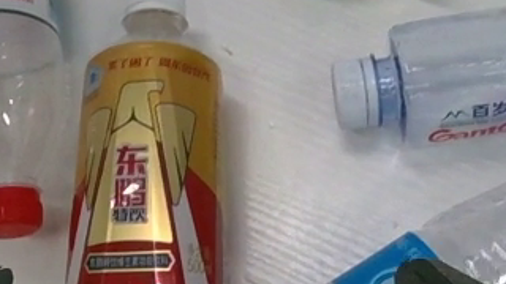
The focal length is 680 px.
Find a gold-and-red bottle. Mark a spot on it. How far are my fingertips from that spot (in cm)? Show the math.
Where the fingertips would meet: pixel (198, 271), depth ≈ 14.9 cm
Gold-and-red bottle: pixel (143, 265), depth ≈ 26.9 cm
Ahead = object depth - fingertip depth = 26.9 - 14.9 = 12.0 cm
Right of the fingertips ≈ -2.4 cm
Down from the fingertips ≈ 1.3 cm
Total distance = sqrt(ahead^2 + right^2 + down^2) = sqrt(12.0^2 + (-2.4)^2 + 1.3^2) = 12.3 cm
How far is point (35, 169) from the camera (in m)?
0.330
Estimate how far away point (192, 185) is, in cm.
28.3
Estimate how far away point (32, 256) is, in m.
0.351
